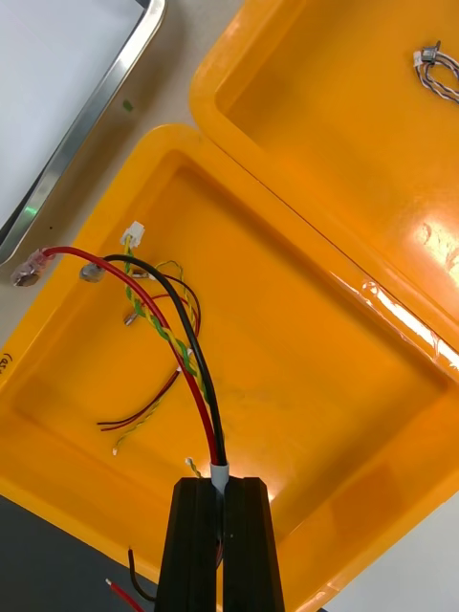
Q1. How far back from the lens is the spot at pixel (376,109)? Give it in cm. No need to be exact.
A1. 27 centimeters

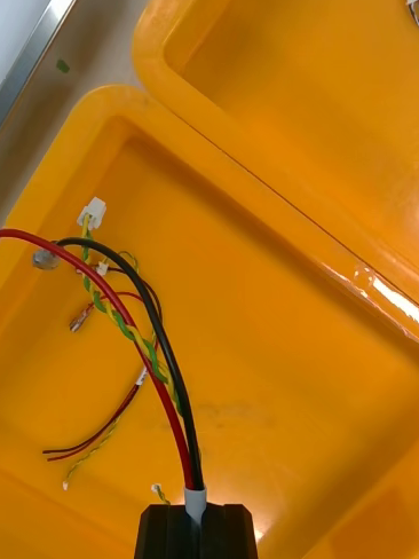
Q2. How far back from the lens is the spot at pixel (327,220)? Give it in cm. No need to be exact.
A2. 24 centimeters

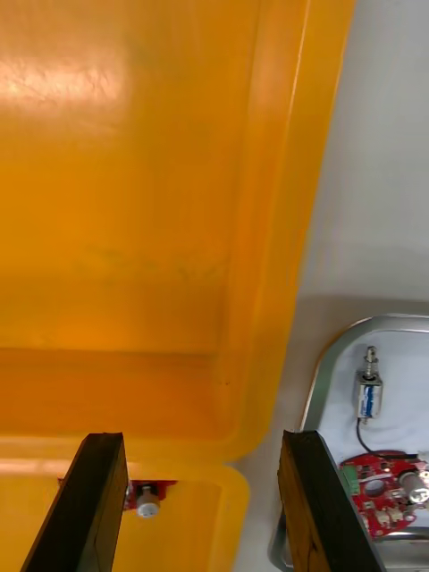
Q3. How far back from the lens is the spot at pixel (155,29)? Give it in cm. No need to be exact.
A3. 16 centimeters

